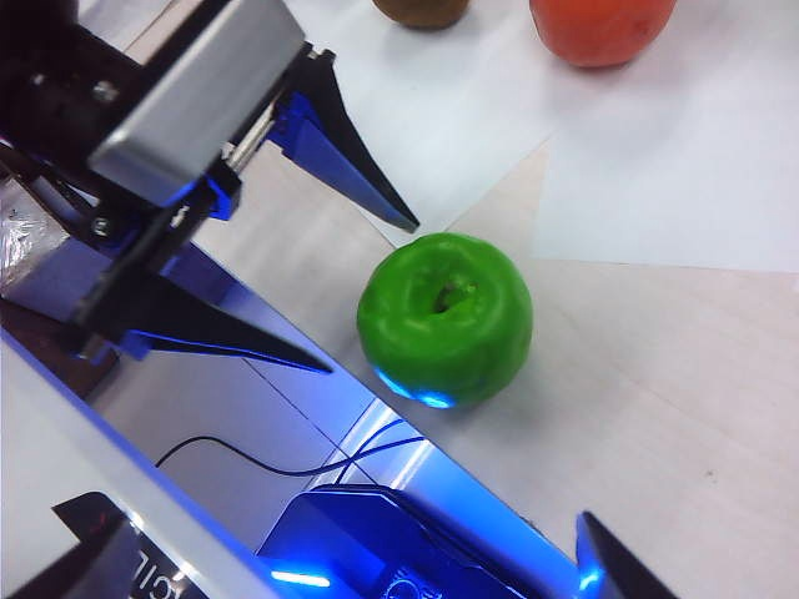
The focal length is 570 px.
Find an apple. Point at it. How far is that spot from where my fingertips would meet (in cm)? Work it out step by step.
Where the fingertips would meet: pixel (353, 518), depth: about 9.6 cm
Apple: pixel (445, 306), depth: about 24.6 cm
Forward = object depth - fingertip depth = 24.6 - 9.6 = 15.0 cm
Right of the fingertips: about 2.6 cm
Down from the fingertips: about -3.3 cm
Total distance = sqrt(forward^2 + right^2 + down^2) = sqrt(15.0^2 + 2.6^2 + (-3.3)^2) = 15.6 cm
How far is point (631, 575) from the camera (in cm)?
8.1
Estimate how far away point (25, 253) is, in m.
1.122
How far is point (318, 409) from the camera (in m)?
1.183
